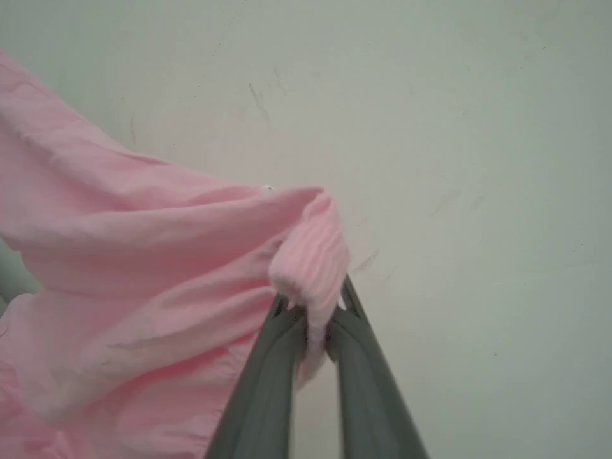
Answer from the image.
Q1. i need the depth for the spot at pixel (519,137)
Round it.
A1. Approximately 19cm

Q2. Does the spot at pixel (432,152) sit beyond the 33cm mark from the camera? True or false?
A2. False

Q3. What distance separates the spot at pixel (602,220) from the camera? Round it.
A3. Approximately 18cm

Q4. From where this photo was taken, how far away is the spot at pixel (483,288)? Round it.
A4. Approximately 21cm

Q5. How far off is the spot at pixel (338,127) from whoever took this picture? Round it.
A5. Approximately 23cm

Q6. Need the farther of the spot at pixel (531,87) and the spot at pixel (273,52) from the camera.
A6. The spot at pixel (273,52)

